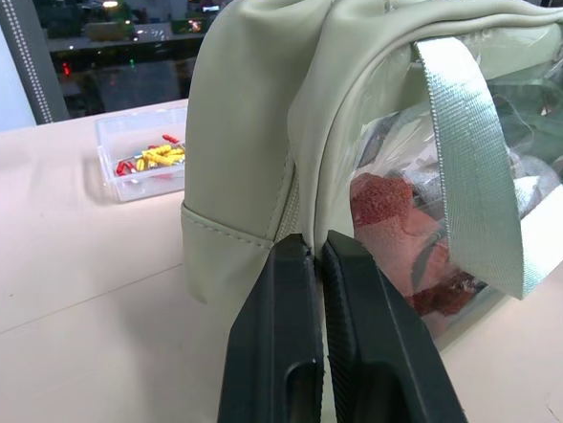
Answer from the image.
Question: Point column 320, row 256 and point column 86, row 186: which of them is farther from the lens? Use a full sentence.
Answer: For point column 320, row 256 versus point column 86, row 186, the deeper object is point column 86, row 186.

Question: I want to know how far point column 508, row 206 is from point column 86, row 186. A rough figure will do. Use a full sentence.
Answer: The Euclidean distance from point column 508, row 206 to point column 86, row 186 measures 35 cm.

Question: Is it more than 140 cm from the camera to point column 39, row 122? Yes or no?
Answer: no

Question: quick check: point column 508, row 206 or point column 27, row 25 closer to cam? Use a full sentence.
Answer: Between point column 508, row 206 and point column 27, row 25, the one more in the foreground is point column 508, row 206.

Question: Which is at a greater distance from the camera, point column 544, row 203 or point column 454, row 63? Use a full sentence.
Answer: Between point column 544, row 203 and point column 454, row 63, the object deeper in the scene is point column 544, row 203.

